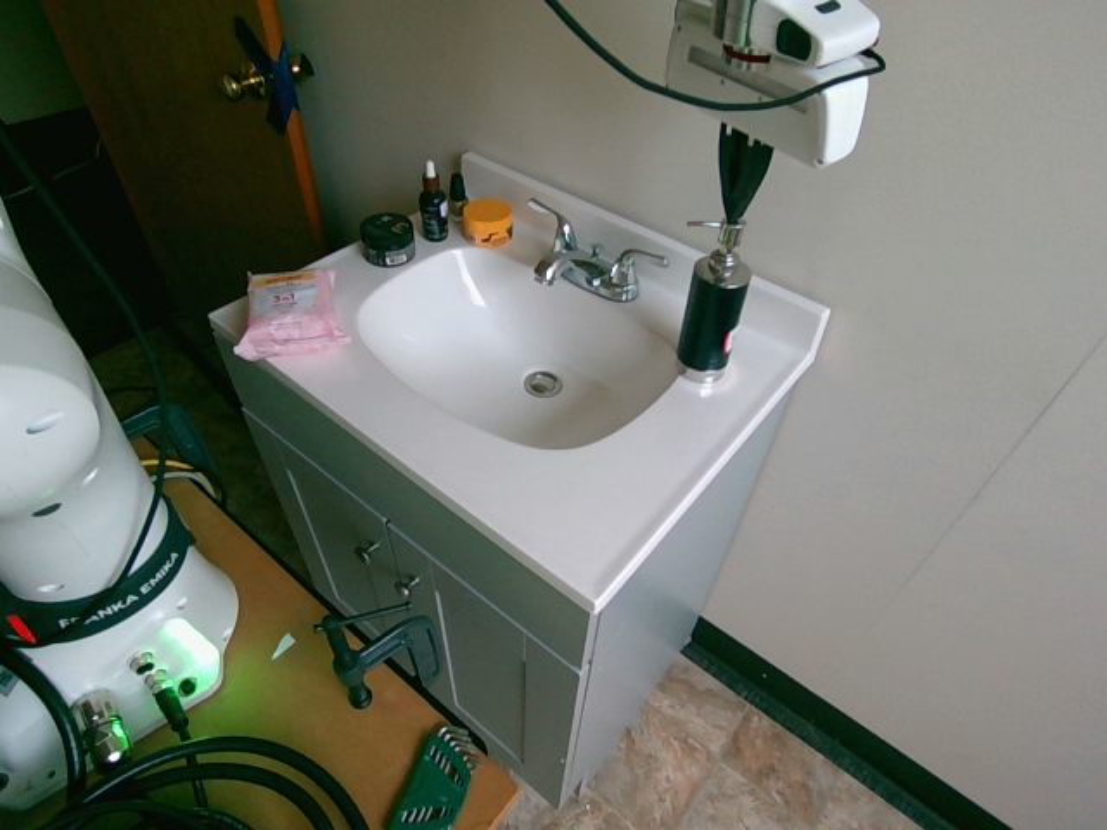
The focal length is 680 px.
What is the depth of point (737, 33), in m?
0.52
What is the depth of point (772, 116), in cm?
56.1
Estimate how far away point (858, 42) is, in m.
0.49
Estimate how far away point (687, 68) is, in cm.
61.5
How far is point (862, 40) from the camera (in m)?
0.49
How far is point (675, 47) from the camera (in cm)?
61.6
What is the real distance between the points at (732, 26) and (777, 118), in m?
0.08
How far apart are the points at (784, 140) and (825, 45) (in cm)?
9.0
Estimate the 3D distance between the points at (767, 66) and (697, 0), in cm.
10.1
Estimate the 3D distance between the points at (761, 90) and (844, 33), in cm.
8.5
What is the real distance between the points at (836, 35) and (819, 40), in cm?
1.2
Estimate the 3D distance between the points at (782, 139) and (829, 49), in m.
0.09
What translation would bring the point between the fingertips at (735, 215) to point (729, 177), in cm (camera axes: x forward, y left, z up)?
-3.2, 1.5, 2.7
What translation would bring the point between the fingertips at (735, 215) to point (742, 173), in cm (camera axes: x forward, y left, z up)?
-4.9, 0.7, 2.4
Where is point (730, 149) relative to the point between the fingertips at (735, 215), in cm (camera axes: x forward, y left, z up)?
-5.0, 1.8, 4.6
